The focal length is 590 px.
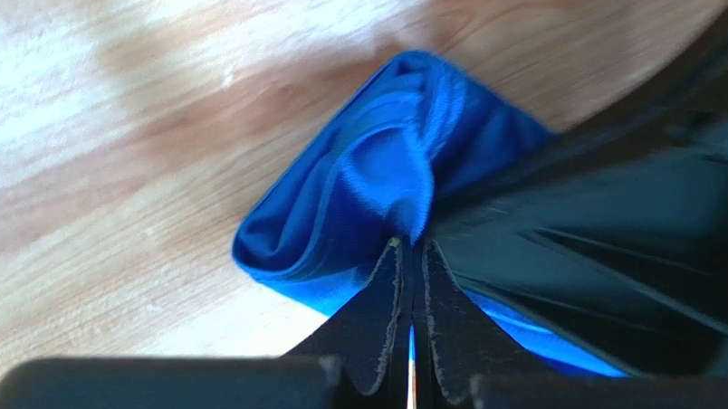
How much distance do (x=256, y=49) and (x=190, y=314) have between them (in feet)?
0.236

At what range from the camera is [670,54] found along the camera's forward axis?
0.179 meters

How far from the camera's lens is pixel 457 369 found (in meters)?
0.074

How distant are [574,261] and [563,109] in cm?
6.0

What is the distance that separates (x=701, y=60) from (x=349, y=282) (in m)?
0.089

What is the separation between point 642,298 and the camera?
5.18 inches

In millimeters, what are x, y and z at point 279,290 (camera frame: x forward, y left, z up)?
(144, 20, -21)

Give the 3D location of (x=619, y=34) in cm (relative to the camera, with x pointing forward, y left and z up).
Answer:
(17.0, -7.8, 5.2)

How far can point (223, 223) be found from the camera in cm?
15.4

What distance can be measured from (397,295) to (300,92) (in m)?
0.064

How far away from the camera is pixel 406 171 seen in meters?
0.133

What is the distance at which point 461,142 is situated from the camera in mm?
145

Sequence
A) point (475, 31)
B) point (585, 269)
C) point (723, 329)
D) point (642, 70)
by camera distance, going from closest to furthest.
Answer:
point (723, 329), point (585, 269), point (475, 31), point (642, 70)

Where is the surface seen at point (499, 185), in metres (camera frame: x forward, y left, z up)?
(0.136, -0.032, 0.005)

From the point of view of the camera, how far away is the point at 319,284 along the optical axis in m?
0.140

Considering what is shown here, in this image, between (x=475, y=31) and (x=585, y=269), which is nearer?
(x=585, y=269)

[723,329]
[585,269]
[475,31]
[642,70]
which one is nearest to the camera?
[723,329]

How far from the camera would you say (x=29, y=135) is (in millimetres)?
132

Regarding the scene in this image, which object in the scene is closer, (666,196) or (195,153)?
(666,196)

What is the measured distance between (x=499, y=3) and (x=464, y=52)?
0.016m

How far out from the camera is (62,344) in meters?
0.153

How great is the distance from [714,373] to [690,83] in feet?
0.198

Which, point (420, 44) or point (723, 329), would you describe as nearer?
point (723, 329)
